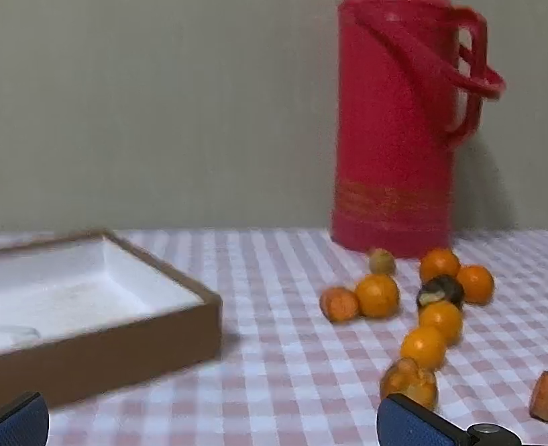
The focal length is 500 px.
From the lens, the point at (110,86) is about 62.1 cm away.
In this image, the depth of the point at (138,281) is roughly 41.5 cm.
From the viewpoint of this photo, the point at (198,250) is 56.2 cm away.
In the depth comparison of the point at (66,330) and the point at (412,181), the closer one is the point at (66,330).
